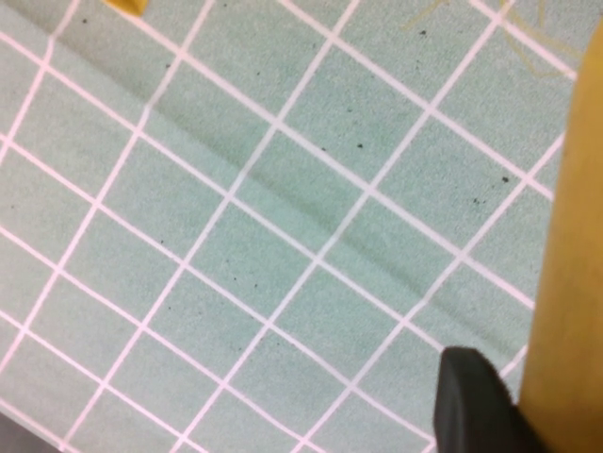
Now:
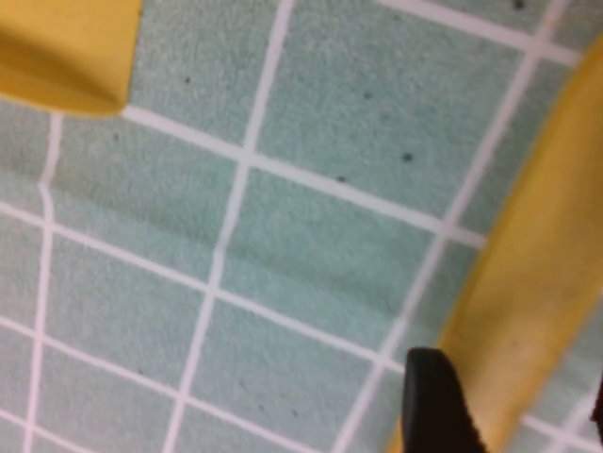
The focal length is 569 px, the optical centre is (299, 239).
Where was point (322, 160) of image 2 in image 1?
[317, 136]
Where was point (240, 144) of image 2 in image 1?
[275, 115]
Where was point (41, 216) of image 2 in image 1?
[135, 125]
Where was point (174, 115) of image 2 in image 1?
[243, 90]
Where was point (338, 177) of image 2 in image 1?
[322, 148]
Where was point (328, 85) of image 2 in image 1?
[331, 98]
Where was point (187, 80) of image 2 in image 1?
[257, 73]
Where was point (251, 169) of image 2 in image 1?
[276, 130]
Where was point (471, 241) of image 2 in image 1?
[380, 198]
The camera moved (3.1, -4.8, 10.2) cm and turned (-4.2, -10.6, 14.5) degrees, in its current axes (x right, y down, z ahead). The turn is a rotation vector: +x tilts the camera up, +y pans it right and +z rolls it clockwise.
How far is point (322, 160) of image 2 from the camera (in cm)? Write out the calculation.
Same point in image 1: (317, 136)
Lens distortion: small
With the camera's turn undone = (317, 136) rotated by (4.2, 10.6, -14.5) degrees = (391, 75)
Parallax in y = 75 - 160 = -85 px
Pixels from centre = 75 - 239 = -164 px
Depth = (focal length × move down - pixels from centre × move ahead) / parallax = (569 × (-4.8) - (-164) × 10.2) / (-85) = (-2731.2 - (-1672.8)) / (-85) = -1058.4 / (-85) = 12.5 cm
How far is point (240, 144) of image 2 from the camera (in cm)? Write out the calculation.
Same point in image 1: (275, 115)
Lens distortion: small
With the camera's turn undone = (275, 115) rotated by (4.2, 10.6, -14.5) degrees = (344, 67)
Parallax in x = 344 - 240 = 104 px
Pixels from centre = 344 - 299 = 45 px
Depth = (focal length × move right - pixels from centre × move ahead) / parallax = (569 × 3.1 - 45 × 10.2) / 104 = (1763.9 - 459) / 104 = 1304.9 / 104 = 12.5 cm
